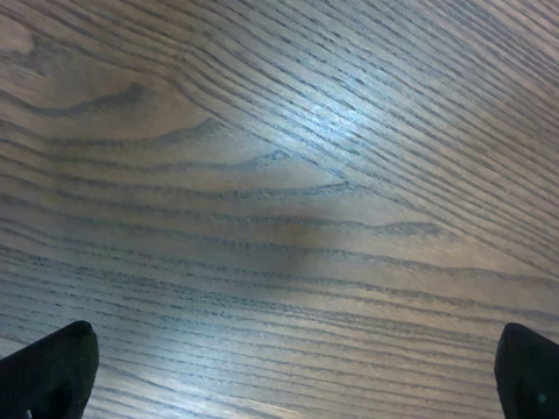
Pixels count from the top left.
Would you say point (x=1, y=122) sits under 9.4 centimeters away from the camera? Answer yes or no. no
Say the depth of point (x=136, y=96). 14.6 centimeters
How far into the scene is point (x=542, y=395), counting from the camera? 7.0 centimeters
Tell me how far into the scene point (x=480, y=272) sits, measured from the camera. 18.7 centimeters
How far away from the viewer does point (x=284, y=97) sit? 15.3 centimeters
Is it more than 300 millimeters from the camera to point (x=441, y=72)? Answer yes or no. no
